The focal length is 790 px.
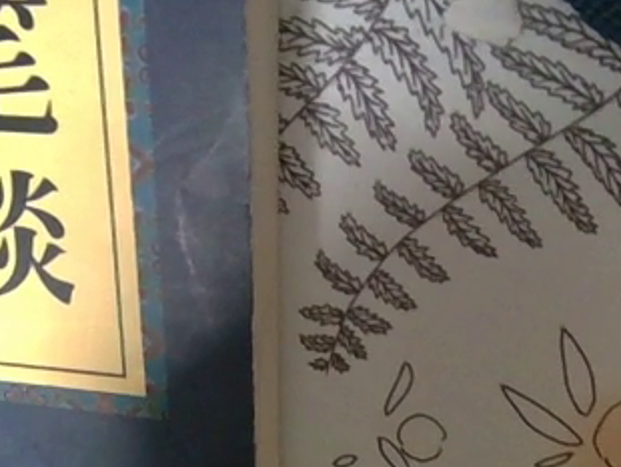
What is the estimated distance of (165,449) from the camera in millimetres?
87

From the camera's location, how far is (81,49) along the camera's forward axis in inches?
3.02

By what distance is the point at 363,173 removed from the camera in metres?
0.083

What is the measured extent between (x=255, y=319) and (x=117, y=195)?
1.9cm

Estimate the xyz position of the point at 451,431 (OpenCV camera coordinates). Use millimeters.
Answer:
(16, 23, 88)

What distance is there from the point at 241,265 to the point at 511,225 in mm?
28

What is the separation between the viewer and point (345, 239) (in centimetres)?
8.5

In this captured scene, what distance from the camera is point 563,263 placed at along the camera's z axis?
0.080 metres

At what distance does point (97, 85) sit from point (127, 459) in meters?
0.042

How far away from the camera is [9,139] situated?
8.1 cm

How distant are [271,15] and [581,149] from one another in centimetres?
3.4

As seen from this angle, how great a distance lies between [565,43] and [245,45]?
0.101 ft

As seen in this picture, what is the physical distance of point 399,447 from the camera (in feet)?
0.295

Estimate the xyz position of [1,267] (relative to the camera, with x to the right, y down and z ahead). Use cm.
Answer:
(-3.3, 0.4, 8.5)

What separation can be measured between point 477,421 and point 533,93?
37 millimetres

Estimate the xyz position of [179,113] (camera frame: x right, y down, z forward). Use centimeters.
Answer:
(-1.3, -1.1, 7.6)

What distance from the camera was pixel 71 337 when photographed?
0.281 feet

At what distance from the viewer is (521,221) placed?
8.0 centimetres
